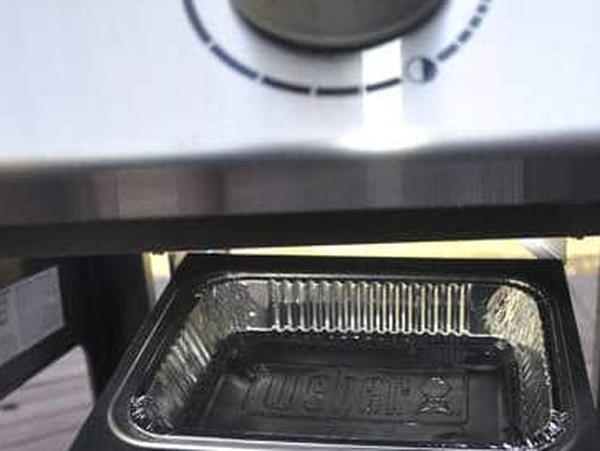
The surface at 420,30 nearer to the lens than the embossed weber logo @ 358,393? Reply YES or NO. YES.
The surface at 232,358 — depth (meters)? About 0.595 m.
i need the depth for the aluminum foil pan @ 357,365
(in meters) About 0.574 m.
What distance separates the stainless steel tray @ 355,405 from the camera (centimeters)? About 54.1 cm.
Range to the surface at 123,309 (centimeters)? About 77.2 cm.
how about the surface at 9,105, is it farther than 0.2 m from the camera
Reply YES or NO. YES.
